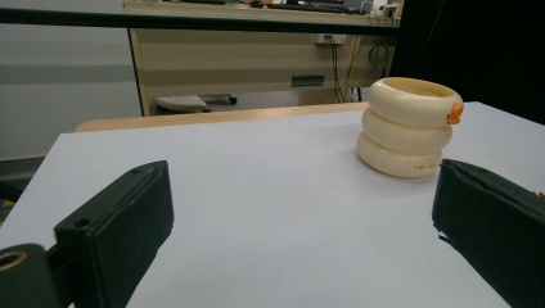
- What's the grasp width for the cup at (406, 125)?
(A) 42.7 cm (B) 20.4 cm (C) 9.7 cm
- C
